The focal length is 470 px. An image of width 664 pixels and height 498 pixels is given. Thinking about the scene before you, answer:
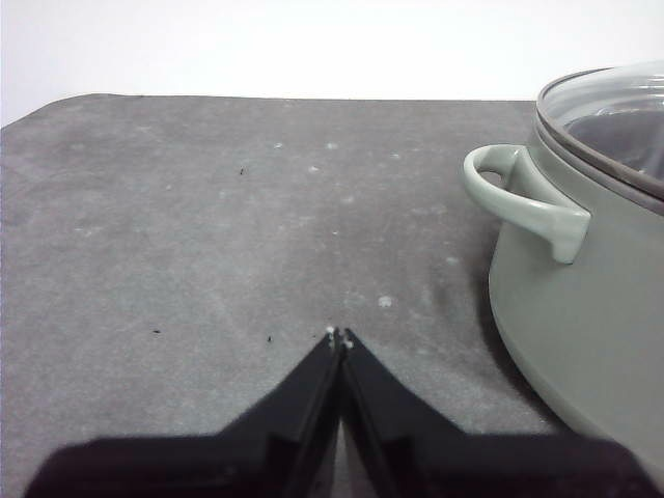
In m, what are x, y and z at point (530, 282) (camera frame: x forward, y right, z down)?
(0.238, 0.096, 0.017)

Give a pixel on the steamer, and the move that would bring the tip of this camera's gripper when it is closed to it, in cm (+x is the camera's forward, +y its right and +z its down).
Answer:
(581,281), offset (7.1, 10.4, -1.3)

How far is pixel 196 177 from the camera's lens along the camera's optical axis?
1.614 ft

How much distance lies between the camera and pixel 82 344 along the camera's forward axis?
29.2 cm

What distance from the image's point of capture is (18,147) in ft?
1.835

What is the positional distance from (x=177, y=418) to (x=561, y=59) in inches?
28.31

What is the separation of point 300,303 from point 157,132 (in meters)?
0.394

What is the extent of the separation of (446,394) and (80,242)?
12.28 inches

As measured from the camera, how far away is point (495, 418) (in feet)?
0.814

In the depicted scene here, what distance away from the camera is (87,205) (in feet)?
1.444

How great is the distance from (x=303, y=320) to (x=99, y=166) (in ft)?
1.119

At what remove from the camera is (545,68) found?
71.2 centimetres

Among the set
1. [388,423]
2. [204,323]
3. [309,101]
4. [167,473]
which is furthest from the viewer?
[309,101]

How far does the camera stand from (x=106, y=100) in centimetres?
72.1

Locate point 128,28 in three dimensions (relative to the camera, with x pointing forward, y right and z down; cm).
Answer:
(69.5, -31.0, -32.5)

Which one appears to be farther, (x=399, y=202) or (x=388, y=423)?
(x=399, y=202)

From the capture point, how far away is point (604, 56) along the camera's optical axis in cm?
70.0

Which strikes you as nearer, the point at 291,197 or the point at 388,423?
the point at 388,423
